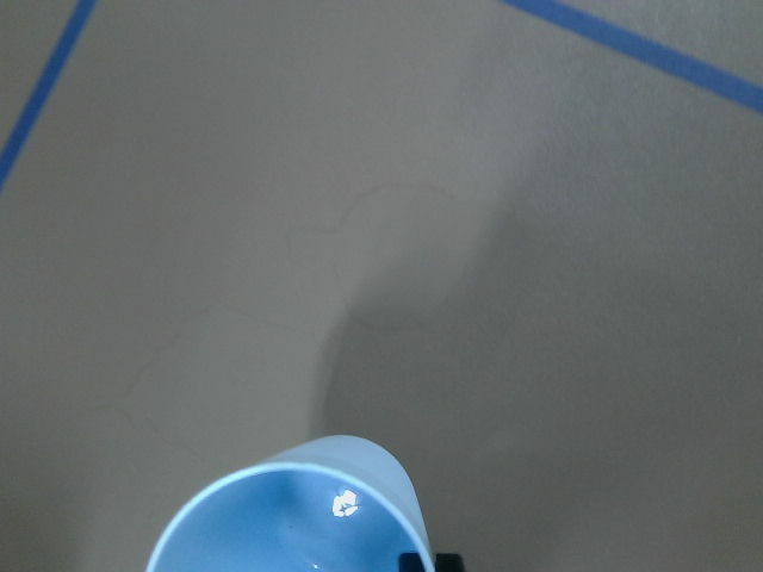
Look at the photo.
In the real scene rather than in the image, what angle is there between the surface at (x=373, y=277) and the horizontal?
0 deg

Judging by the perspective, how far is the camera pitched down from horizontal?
81 deg

